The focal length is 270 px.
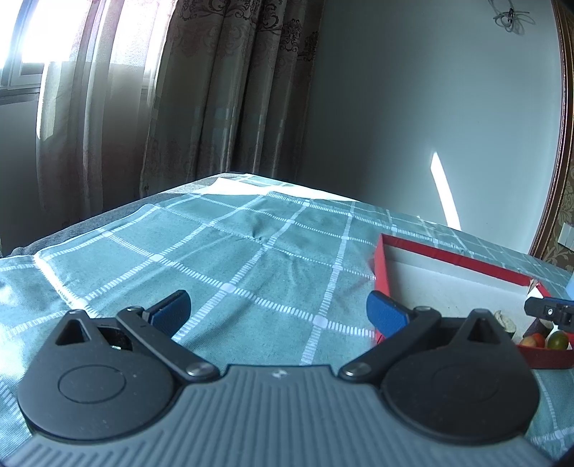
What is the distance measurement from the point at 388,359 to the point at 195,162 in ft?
2.921

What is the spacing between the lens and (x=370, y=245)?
402 mm

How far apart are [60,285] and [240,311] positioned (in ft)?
0.576

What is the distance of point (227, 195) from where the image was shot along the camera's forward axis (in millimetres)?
504

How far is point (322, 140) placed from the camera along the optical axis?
4.182 ft

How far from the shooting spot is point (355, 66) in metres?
1.088

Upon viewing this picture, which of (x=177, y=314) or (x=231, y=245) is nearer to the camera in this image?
(x=177, y=314)

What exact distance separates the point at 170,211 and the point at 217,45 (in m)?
0.670

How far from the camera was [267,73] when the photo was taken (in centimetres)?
90.4

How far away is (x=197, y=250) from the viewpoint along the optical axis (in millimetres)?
297

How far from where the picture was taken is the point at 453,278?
330 millimetres

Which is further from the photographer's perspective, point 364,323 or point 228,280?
point 228,280

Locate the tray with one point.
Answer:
[381, 266]

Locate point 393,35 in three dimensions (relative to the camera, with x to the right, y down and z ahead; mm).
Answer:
(542, -917, 946)

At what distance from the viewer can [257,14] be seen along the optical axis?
2.527ft

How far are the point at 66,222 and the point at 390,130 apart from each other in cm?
128.8

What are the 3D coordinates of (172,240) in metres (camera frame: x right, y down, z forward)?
(-0.132, 0.015, 0.312)
